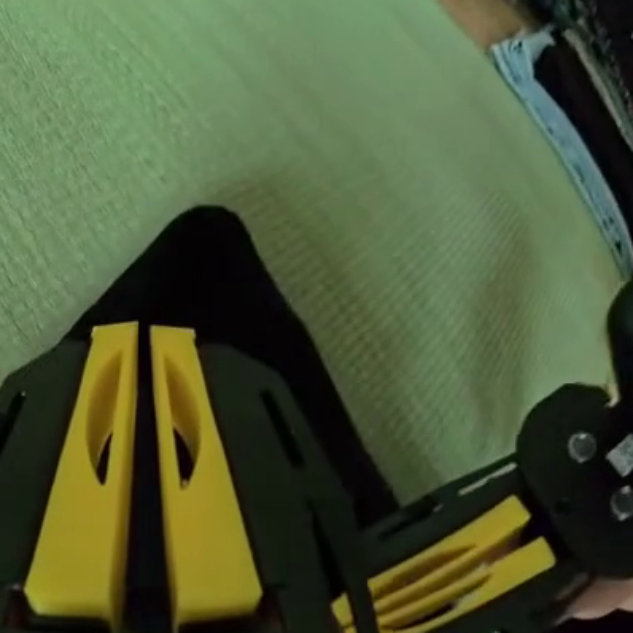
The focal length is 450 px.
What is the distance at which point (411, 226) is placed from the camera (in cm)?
38.4

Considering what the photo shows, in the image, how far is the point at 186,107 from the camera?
282 millimetres

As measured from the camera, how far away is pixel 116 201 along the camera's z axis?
0.765 feet

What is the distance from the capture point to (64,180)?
0.217 m

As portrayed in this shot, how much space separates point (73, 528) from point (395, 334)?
0.971ft

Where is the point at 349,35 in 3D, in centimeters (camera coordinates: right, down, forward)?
(5.4, -28.4, 42.7)

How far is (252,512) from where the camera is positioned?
7.4 cm

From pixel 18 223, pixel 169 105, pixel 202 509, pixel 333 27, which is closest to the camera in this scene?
pixel 202 509

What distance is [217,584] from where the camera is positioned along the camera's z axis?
0.062m

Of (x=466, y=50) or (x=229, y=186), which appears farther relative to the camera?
(x=466, y=50)

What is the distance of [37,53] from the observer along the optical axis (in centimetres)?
22.6

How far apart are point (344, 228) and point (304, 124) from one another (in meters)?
0.089

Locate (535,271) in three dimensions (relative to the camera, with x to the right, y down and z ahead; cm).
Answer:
(25.5, -5.2, 50.7)

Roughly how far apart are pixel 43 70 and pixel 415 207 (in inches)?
12.22

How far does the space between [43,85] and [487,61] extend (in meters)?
0.648

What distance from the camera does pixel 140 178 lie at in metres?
0.246

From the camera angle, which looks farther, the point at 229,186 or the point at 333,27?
the point at 333,27

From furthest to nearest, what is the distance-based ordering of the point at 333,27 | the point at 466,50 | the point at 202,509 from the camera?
the point at 466,50 > the point at 333,27 > the point at 202,509

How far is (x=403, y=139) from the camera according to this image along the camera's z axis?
0.417 meters

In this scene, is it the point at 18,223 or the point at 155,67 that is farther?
the point at 155,67

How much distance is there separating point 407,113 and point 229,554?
0.454 meters

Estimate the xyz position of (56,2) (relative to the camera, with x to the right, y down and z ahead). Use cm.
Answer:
(-16.5, -23.9, 24.4)

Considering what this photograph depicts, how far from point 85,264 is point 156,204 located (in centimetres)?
6.0
